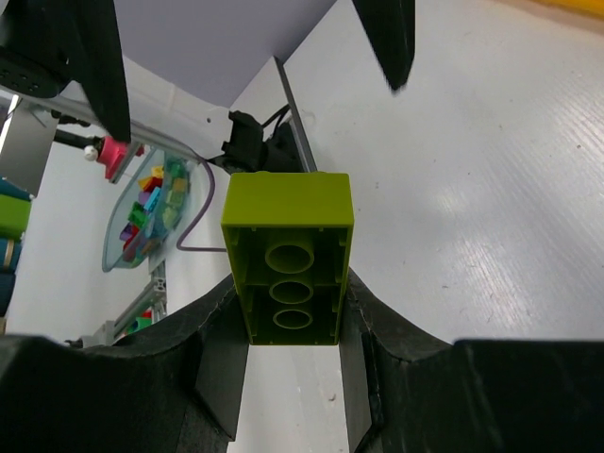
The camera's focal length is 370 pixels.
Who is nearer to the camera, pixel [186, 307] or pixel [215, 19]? Pixel [186, 307].
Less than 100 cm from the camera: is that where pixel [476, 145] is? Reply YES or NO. YES.
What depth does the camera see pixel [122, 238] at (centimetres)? About 101.6 cm.
